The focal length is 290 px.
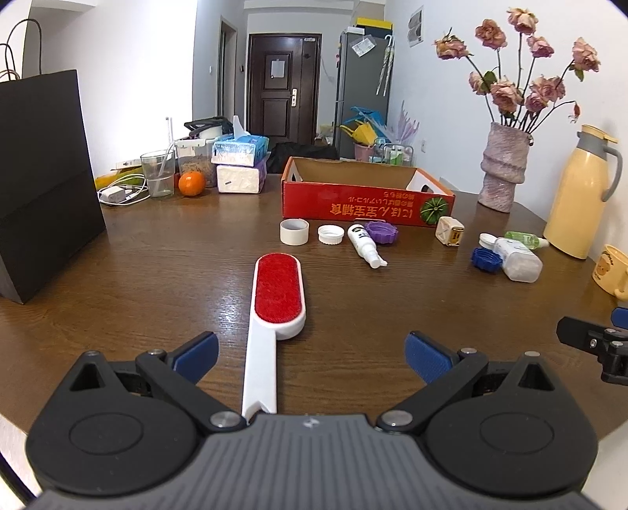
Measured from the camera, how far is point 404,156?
2.030m

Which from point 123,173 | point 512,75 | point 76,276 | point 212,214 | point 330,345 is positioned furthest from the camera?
point 512,75

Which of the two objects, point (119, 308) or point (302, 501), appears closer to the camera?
point (302, 501)

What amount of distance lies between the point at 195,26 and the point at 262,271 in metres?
2.970

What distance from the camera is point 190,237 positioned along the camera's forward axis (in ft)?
1.488

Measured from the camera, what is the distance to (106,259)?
0.381 metres

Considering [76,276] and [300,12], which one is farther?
[300,12]

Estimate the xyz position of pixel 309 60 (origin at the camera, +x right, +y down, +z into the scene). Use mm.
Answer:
(-62, -3201, 3889)

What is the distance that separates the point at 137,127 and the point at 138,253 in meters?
2.855

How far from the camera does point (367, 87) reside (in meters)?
2.707

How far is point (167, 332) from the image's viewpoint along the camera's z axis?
275 mm

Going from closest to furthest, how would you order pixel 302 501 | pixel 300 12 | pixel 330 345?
pixel 302 501 < pixel 330 345 < pixel 300 12

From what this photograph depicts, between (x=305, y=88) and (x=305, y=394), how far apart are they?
486.4cm

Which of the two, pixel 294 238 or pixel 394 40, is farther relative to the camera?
pixel 394 40

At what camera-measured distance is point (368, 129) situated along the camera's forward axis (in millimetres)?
2579

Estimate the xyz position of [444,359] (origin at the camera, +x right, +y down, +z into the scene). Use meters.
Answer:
(0.051, 0.038, 0.101)

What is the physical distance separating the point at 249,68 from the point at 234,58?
635 millimetres

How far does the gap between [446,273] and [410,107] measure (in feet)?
7.378

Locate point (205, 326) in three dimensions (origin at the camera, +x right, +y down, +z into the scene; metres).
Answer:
(-0.112, 0.069, 0.288)

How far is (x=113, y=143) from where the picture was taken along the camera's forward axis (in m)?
2.451

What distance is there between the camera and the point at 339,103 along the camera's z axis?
2.846 m

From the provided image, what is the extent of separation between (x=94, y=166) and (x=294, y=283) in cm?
353.4

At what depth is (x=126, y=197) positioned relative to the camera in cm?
59.8
